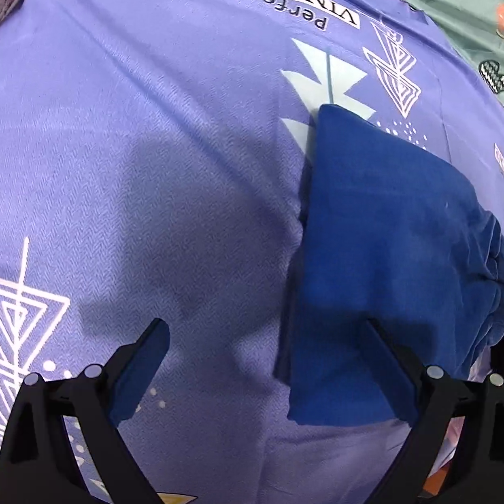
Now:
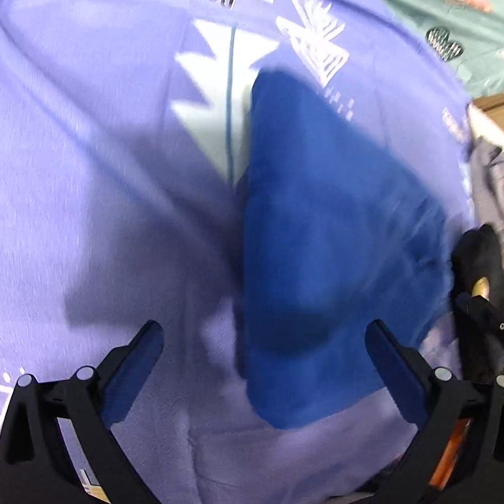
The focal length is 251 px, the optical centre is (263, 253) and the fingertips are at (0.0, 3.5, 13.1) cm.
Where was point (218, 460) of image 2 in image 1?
[285, 469]
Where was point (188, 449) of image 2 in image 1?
[262, 458]
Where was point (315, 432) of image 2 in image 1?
[367, 445]
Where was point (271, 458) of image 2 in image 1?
[326, 468]
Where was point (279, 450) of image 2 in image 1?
[335, 460]
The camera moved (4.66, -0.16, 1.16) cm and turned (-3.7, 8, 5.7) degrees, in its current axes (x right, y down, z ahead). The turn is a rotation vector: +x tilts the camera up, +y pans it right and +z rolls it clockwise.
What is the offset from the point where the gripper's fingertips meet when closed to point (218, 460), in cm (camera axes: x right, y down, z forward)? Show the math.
Match in image 1: (285, 469)
Lens distortion: too large to triangulate
Depth: about 13.9 cm
Right of the camera: about -3.4 cm
Down from the camera: about 15.8 cm
From the fingertips = (right, down, depth) - fingertips = (-3.4, 15.8, 13.9) - (0.0, 3.5, 13.1) = (-3.4, 12.3, 0.8) cm
Between the fingers? no
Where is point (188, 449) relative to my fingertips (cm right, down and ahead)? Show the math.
Match in image 1: (262, 458)
Lens distortion: too large to triangulate
Depth: about 13.2 cm
Right of the camera: about -5.4 cm
Down from the camera: about 14.0 cm
From the fingertips = (right, down, depth) - fingertips = (-5.4, 14.0, 13.2) - (0.0, 3.5, 13.1) = (-5.4, 10.5, 0.1) cm
Between the fingers? no
